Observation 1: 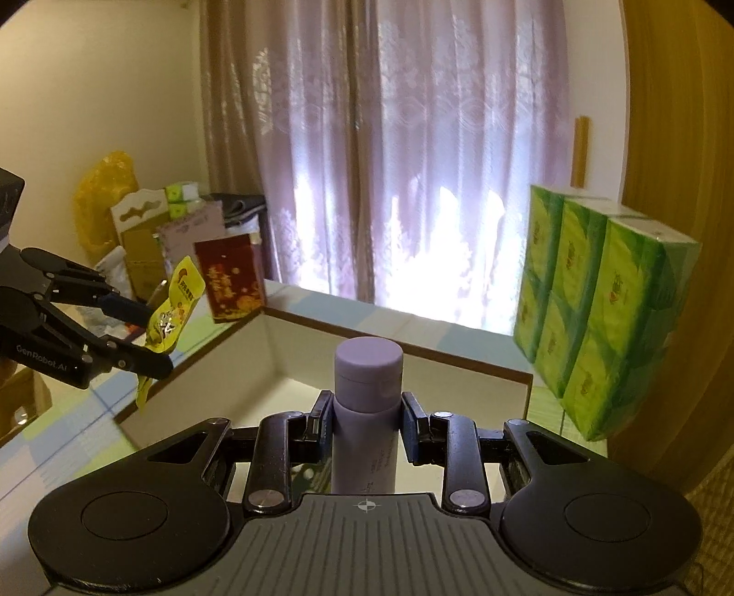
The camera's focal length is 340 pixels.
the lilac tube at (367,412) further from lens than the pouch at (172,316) No
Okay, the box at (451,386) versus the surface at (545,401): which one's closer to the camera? The box at (451,386)
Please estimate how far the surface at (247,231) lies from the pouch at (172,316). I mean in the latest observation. 1441 millimeters
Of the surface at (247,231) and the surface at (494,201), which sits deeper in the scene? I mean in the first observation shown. The surface at (247,231)
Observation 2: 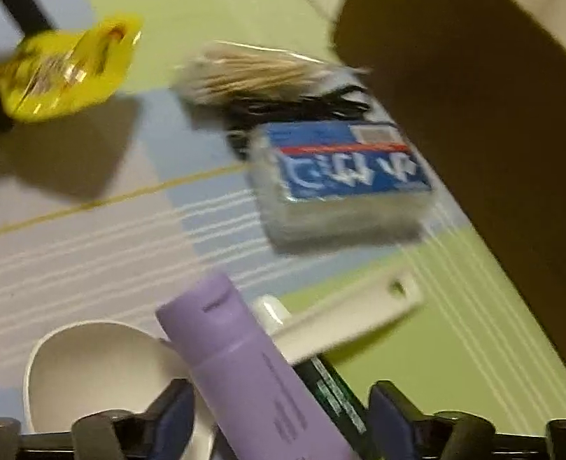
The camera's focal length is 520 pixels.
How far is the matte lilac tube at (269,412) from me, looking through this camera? 158 millimeters
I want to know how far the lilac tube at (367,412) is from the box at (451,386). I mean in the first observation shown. 254 millimeters
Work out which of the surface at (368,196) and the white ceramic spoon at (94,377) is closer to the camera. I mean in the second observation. The white ceramic spoon at (94,377)
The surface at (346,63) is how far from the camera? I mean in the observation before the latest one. 1118 millimeters
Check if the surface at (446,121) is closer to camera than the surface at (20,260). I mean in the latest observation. No
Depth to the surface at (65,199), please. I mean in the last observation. 228 millimeters
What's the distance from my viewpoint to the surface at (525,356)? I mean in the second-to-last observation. 508 millimeters
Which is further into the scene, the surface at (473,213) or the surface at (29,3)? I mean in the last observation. The surface at (473,213)
